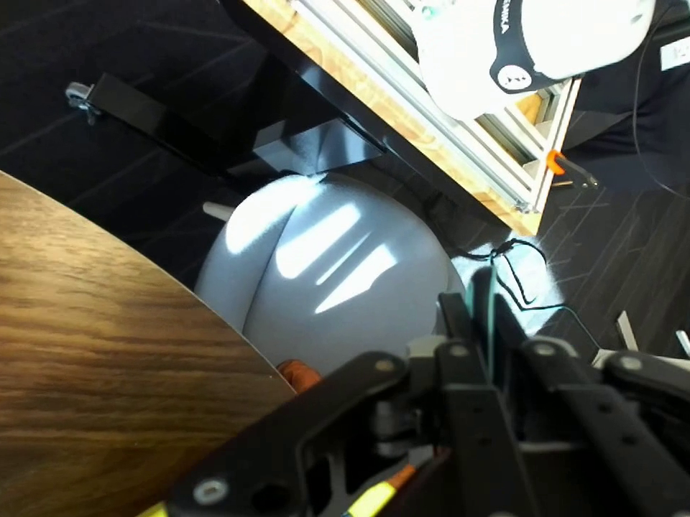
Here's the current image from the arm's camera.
- closer to camera: the spot at pixel <202, 98> or the spot at pixel <473, 22>?
- The spot at pixel <473, 22>
- Compared to the spot at pixel <79, 258>, how much farther from the lens is the spot at pixel <553, 243>?
- Roughly 184.7 cm
- What's the camera's distance to the spot at pixel <344, 64>?
- Roughly 62.5 cm
- From the viewpoint of this shot, is the spot at pixel <65, 144> under 220 cm away?
- Yes
- i need the depth for the spot at pixel <32, 179>
- Roughly 109.7 cm
- Between the spot at pixel <344, 64> and the spot at pixel <553, 243>, how far is it?
- Roughly 167.3 cm
- How far is the spot at pixel <79, 258> located from the spot at pixel <473, 22>?
- Roughly 49.9 cm
